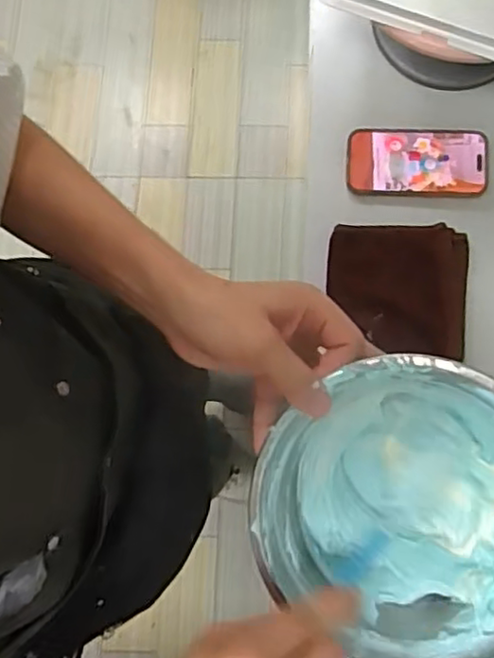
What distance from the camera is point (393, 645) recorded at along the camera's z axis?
409 mm

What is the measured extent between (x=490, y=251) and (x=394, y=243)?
10.5 centimetres

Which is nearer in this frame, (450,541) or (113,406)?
(450,541)

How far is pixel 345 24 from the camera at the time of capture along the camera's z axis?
68.3 centimetres

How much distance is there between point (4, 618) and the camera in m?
0.42

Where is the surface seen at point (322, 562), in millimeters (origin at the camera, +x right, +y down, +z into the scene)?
(54, 153, 439)

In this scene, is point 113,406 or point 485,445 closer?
point 485,445

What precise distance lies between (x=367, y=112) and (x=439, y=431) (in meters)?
0.40

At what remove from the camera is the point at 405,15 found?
1.771ft

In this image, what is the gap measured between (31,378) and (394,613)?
0.28 meters

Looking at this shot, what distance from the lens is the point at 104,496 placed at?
463 mm

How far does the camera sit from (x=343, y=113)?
678mm

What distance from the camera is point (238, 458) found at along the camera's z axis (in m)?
1.39

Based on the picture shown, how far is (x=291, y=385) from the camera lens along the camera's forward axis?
1.228ft

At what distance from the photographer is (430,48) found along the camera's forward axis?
54.7 centimetres

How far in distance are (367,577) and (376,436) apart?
92mm

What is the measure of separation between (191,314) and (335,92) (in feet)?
1.38

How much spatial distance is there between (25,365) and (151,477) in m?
0.16

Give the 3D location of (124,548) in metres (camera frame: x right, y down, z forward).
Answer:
(-0.087, 0.162, 0.513)

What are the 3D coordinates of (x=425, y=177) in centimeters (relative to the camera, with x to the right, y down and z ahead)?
(19.3, -16.4, 64.7)
